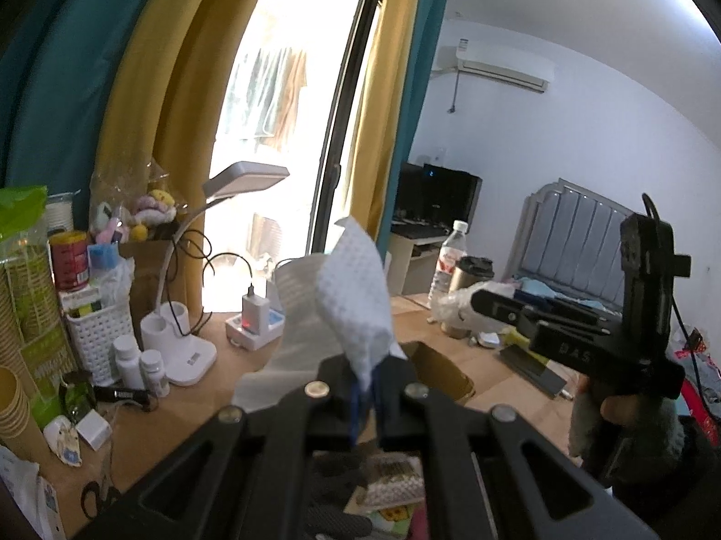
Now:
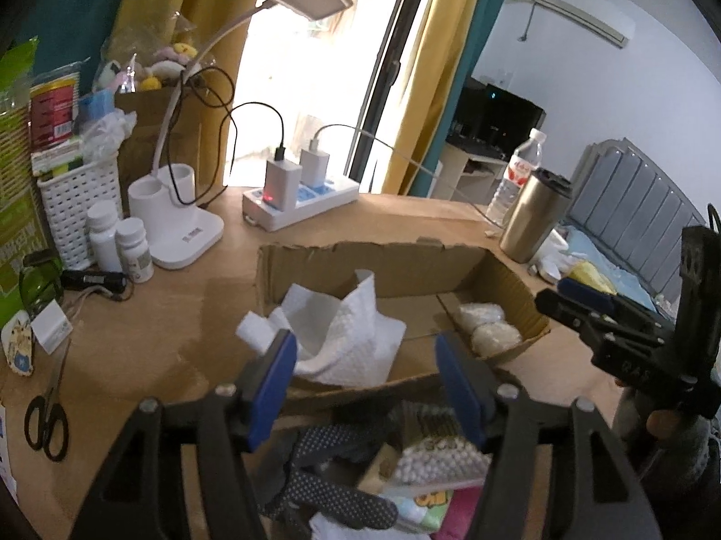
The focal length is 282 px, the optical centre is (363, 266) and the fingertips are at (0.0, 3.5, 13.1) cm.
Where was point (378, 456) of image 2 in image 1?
[354, 493]
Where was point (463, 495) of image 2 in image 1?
[419, 512]
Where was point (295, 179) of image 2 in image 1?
[265, 310]
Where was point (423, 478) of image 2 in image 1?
[384, 500]
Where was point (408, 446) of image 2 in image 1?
[371, 483]
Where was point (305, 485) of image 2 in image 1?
[308, 513]
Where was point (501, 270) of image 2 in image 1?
[432, 356]
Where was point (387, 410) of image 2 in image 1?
[357, 465]
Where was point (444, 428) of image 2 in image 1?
[395, 470]
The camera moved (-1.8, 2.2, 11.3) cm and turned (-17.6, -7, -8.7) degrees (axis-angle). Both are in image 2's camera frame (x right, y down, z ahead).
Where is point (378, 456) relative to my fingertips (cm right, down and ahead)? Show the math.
In image 1: (354, 493)
Lens distortion: too large to triangulate
Estimated depth ≈ 15.1 cm
Right of the camera ≈ 0.9 cm
Down from the camera ≈ 12.3 cm
Offset = (right, down, depth) − fingertips = (0.9, 12.3, 15.1) − (0.0, 3.5, 13.1) = (0.9, 8.8, 2.0) cm
Between the fingers? no
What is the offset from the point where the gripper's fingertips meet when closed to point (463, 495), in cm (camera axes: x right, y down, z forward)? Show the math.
In image 1: (419, 512)
Lens distortion: too large to triangulate
Estimated depth ≈ 13.8 cm
Right of the camera ≈ 6.9 cm
Down from the camera ≈ 16.1 cm
Offset = (right, down, depth) − fingertips = (6.9, 16.1, 13.8) − (0.0, 3.5, 13.1) = (6.9, 12.6, 0.7) cm
Between the fingers? no
